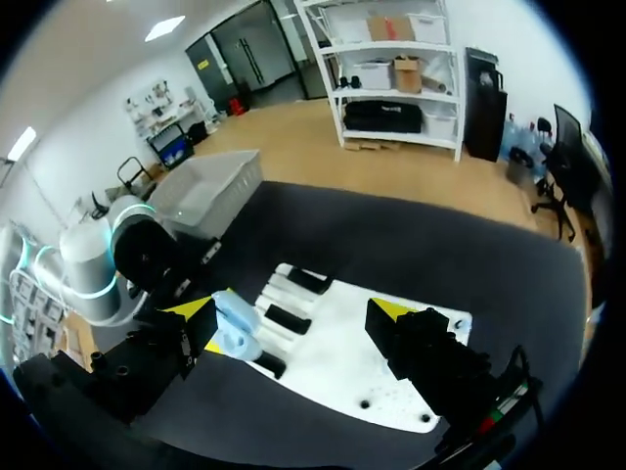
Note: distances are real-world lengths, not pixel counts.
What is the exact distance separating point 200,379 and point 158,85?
14.632 ft

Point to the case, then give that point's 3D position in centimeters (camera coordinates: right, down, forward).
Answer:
(236, 330), at (-4.5, 7.2, 13.0)

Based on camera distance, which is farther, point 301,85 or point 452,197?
point 301,85

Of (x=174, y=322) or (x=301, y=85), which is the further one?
(x=301, y=85)

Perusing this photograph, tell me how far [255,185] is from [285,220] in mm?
149

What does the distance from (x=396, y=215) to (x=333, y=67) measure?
307.4cm

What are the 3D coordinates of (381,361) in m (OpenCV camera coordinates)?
(0.096, 0.154, 0.191)

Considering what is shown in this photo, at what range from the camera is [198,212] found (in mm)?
511

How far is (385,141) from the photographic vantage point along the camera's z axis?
1.698m

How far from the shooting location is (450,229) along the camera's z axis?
269mm

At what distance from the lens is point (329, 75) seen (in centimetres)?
137.4

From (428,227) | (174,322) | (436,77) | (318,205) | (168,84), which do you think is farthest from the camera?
(168,84)

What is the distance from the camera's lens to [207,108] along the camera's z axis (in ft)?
11.967

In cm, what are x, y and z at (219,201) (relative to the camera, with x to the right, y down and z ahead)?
(-15.8, -5.4, 38.6)

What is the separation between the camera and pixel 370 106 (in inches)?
62.73

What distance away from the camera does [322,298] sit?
268 mm

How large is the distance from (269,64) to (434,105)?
287.5 centimetres

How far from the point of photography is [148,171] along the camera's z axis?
2.731 metres
